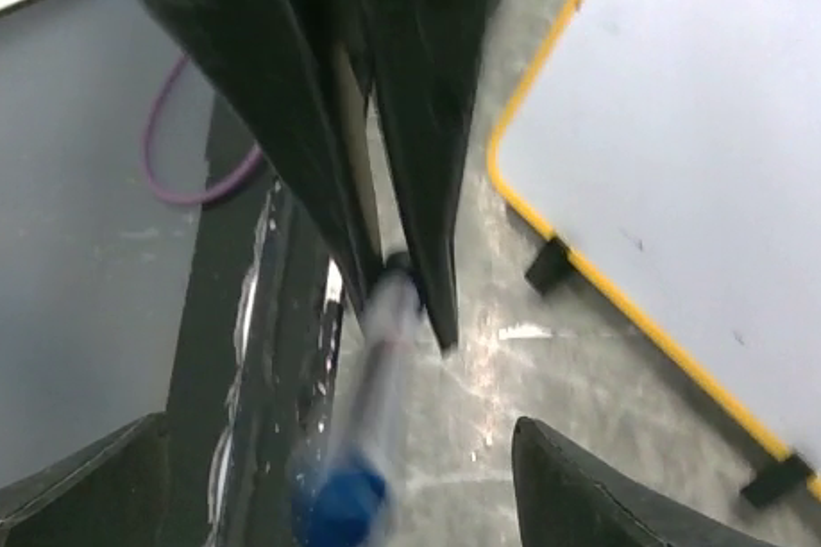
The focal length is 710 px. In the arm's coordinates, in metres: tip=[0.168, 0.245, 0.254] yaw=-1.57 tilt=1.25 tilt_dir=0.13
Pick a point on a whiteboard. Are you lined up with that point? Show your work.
Whiteboard: at (712, 134)
Going straight down, the gripper lands at: (527, 536)
Gap right in the image ≈ 0.107 m
Gap up in the image ≈ 0.165 m
Image right, in the arm's axes = (cos(yaw), sin(yaw)) = (cos(-1.57), sin(-1.57)) = (0.001, -1.000)
Image up, in the arm's axes = (-sin(yaw), cos(yaw)) = (1.000, 0.001)
Move = gap right × image right + gap up × image up = 0.107 × (0.001, -1.000) + 0.165 × (1.000, 0.001) = (0.165, -0.107) m
Goal = tip + move = (0.168, 0.245) + (0.165, -0.107) = (0.333, 0.138) m
Length of the move = √(0.165² + (-0.107)²) = 0.197 m
Lined up (within 0.02 m)? 0.197 ≥ 0.02, so no
